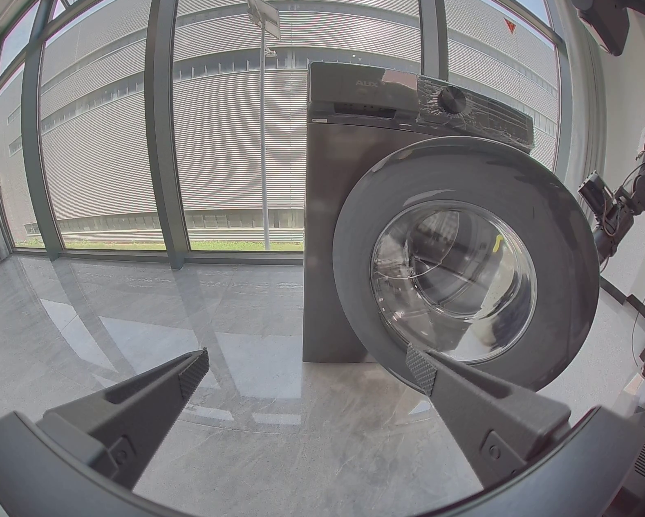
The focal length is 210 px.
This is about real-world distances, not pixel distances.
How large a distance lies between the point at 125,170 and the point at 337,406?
1.63 m

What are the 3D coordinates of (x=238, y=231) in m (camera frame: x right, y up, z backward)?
(-0.516, 0.163, -1.234)

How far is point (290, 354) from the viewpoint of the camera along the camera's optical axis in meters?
0.72

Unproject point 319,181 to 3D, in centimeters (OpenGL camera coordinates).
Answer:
(-0.4, 15.3, -40.7)

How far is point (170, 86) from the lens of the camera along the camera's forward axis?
761mm

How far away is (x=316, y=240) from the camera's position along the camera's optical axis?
1.534ft

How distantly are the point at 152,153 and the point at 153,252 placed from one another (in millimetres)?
688

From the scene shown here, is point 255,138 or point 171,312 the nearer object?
point 171,312

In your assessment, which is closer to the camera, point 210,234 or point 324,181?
point 324,181

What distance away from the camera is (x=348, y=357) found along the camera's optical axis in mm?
675

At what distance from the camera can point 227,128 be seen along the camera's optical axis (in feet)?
3.08

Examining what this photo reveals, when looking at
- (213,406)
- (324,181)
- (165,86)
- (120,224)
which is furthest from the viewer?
(120,224)

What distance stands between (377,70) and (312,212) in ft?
1.02

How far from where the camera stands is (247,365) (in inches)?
25.99

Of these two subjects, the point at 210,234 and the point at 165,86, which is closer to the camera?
the point at 165,86

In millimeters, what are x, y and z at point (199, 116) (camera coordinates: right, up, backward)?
(-652, 764, -883)

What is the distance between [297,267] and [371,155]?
0.94 meters

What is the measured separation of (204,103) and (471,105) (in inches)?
46.68

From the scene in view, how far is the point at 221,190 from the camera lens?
1.10 metres

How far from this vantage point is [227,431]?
45.7 cm

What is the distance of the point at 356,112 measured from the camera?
0.34 m

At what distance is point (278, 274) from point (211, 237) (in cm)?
51.4

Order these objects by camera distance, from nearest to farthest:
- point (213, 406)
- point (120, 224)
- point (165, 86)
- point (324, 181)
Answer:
point (324, 181) → point (213, 406) → point (165, 86) → point (120, 224)
